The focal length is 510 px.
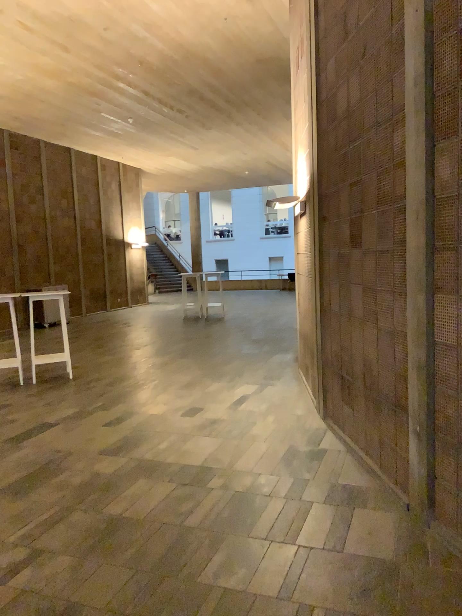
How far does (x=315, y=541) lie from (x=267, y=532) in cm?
28

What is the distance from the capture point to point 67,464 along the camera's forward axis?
392 cm

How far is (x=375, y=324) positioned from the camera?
135 inches

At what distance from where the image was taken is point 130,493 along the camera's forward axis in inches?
134

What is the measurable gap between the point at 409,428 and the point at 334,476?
851 mm

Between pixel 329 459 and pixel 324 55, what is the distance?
322cm

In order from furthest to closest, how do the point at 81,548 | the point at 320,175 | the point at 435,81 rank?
the point at 320,175 → the point at 81,548 → the point at 435,81

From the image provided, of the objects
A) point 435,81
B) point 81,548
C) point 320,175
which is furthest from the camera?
point 320,175

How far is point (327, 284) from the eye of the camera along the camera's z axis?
177 inches

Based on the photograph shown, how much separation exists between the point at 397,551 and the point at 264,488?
39.7 inches

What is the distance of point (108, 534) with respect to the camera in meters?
2.92

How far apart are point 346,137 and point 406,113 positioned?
42.2 inches

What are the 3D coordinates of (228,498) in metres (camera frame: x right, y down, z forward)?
(-0.02, 1.24, 3.31)

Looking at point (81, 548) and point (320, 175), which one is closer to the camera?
point (81, 548)

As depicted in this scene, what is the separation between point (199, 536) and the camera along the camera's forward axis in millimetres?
2865

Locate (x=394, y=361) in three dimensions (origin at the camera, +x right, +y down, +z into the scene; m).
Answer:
(1.01, 0.34, 3.17)

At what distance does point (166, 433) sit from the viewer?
14.8ft

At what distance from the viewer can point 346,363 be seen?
13.3 feet

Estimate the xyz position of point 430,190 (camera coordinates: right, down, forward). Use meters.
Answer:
(1.03, -0.60, 2.65)

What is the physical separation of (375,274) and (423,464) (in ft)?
3.99

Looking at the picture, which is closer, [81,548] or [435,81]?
[435,81]

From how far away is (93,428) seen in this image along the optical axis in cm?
471
